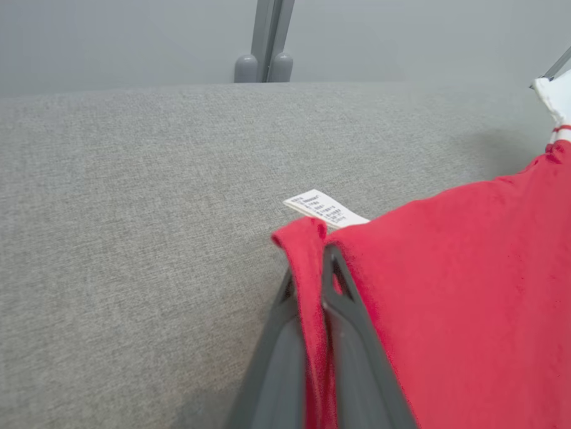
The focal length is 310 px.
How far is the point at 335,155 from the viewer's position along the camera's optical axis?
0.24m

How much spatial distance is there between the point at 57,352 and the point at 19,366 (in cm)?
1.3

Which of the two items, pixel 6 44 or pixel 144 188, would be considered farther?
pixel 6 44

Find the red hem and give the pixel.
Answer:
[308, 243]

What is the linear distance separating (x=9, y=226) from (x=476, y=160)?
33.8 centimetres

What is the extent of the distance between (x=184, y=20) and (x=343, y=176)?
0.37 metres

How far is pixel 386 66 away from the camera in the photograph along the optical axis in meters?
0.66

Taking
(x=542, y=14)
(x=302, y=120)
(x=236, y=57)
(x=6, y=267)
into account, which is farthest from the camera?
(x=542, y=14)

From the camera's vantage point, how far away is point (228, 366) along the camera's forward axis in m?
0.14

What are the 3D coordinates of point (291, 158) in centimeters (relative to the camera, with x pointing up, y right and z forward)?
(4.1, 0.5, 22.5)

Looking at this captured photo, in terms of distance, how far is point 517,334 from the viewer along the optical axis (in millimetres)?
152

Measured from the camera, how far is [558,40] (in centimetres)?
76.8

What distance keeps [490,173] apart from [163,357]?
28.9 cm

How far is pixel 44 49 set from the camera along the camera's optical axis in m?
0.40

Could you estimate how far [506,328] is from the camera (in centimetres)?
15.3

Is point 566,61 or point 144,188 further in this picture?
point 566,61

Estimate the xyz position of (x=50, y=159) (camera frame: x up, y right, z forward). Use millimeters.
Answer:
(32, -135, 192)

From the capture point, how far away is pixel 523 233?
0.18 m
